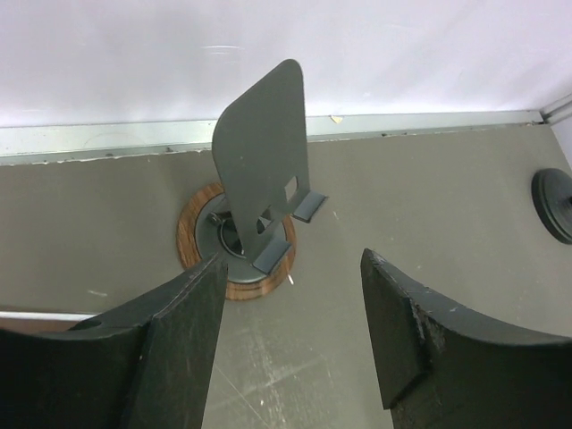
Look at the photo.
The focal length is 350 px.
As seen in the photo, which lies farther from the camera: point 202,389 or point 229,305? point 229,305
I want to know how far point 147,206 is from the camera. 248 mm
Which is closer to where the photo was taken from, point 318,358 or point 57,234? point 57,234
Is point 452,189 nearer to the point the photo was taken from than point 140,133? nope
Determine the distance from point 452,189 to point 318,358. 258 mm
